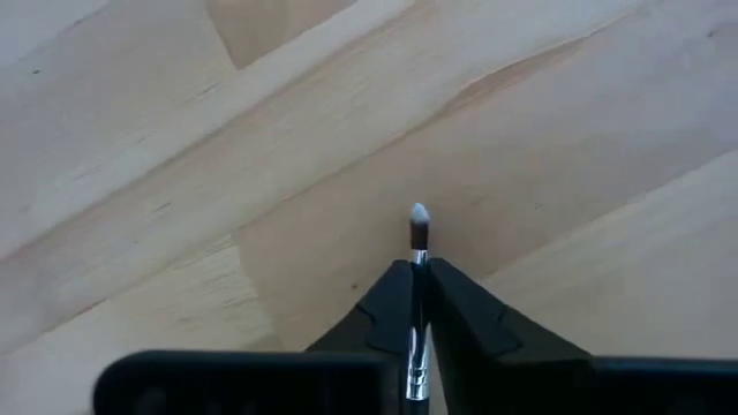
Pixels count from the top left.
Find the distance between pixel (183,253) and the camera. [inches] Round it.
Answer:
5 in
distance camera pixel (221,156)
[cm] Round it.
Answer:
12 cm
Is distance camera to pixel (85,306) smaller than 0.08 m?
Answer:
no
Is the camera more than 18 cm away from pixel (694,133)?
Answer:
no
